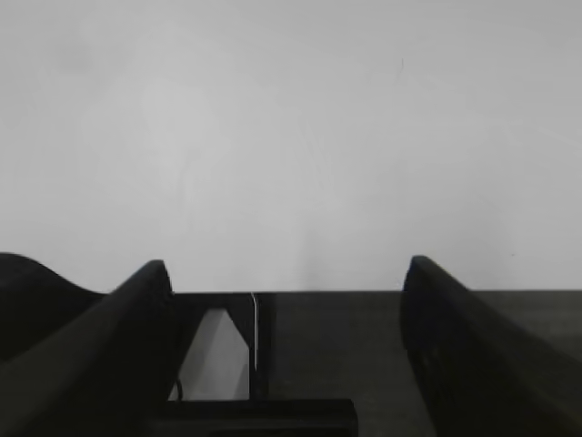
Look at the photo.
Can you tell how far point (566, 96) is from the camera? No need to be exact. Use a full sentence. In camera coordinates, point (566, 96) has a depth of 0.26m.
how far away is point (436, 52) from the camera in this shot
No need to be exact. Use a full sentence. The distance from the camera to point (436, 52) comes out to 0.26m.
Compute the depth of point (386, 123) in camera coordinates. No need to be exact. Use a full sentence. The range from the camera to point (386, 123) is 0.26m.
Point (22, 236): less than 0.1m from camera? Write 1 for yes and 0 for no. 0
Work out how far point (176, 289) is from the camera's viewpoint. No need to be exact. Use a full sentence. Point (176, 289) sits 0.26m from the camera.
How far away does point (295, 226) sit from the point where this was shot? No need to be exact. Use a full sentence. The picture puts point (295, 226) at a depth of 0.26m.
How much is the distance from point (386, 123) to point (176, 289)? No need to be exact. Use a full sentence. The straight-line distance between point (386, 123) and point (176, 289) is 0.16m.
